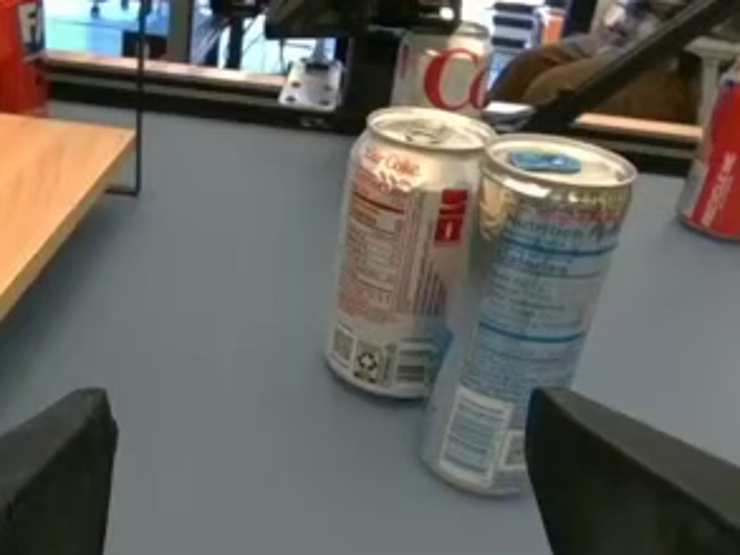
Query: please estimate depth for the surface at <248, 440>
Result: 35.6 cm
Query: How far is the surface at <372, 467> from where the picture was taken?
Result: 35.4 cm
Query: Is the surface at <564, 425> farther from the camera than the surface at <109, 228>? (Y/N)
Result: N
Query: How far off is the surface at <304, 104> from whoever took this picture?
Result: 76.1 cm
Query: Tell me the distance from the viewpoint to the surface at <473, 36>.
Result: 60.4 cm
Query: Distance between the surface at <564, 425> and the surface at <248, 440> please
Result: 27.2 cm
